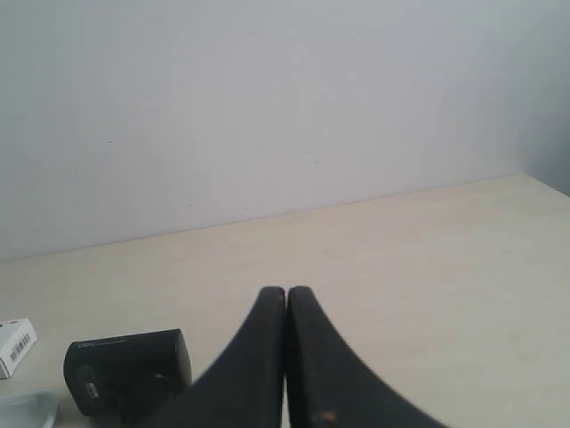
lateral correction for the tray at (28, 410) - left
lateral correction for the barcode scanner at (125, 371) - left
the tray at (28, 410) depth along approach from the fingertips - 0.220 m
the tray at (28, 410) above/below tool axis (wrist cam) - down 0.259 m
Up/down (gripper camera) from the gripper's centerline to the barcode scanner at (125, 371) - down
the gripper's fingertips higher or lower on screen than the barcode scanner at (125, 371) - higher
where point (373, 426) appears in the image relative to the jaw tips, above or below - below
